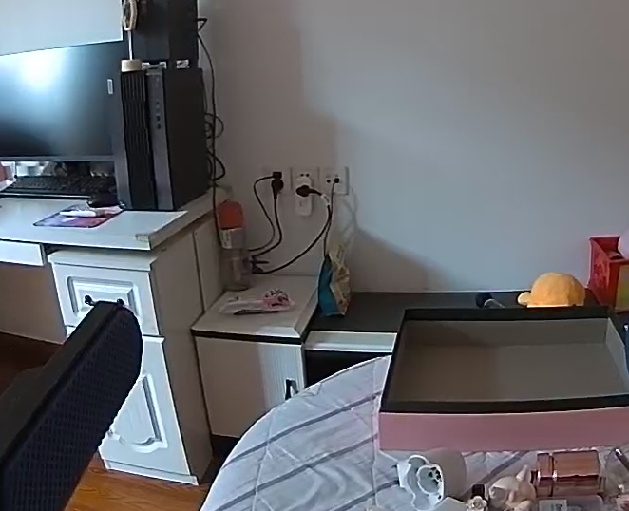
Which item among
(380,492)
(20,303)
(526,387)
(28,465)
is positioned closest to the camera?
(28,465)

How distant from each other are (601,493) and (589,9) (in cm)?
147.5

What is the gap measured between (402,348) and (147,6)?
1.173 m

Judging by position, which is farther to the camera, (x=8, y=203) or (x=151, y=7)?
(x=8, y=203)

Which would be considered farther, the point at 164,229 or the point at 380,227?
the point at 380,227

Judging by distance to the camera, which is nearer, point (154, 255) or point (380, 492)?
point (380, 492)

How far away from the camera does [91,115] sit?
1.663m

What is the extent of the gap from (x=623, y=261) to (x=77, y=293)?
1.421m

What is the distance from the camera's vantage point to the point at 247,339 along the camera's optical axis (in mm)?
1502

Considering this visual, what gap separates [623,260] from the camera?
4.726 feet

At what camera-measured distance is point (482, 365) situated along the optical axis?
713 millimetres

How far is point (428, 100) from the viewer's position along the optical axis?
161.6 centimetres

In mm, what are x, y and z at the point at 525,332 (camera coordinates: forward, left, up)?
(739, -275, -110)

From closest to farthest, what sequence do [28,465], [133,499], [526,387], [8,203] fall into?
[28,465] < [526,387] < [133,499] < [8,203]

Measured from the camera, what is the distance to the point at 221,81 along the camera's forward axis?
1.719 m

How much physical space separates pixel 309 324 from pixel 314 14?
2.901 ft

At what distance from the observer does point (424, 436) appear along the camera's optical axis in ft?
1.831

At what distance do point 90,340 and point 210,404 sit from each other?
1.581 m

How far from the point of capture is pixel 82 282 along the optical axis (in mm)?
1373

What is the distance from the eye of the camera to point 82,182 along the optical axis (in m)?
1.750

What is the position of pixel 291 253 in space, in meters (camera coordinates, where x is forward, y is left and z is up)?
(1.801, 0.071, 0.007)

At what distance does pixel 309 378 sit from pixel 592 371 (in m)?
0.961

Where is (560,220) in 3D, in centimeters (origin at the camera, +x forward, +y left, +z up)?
(163.8, -72.8, 8.6)
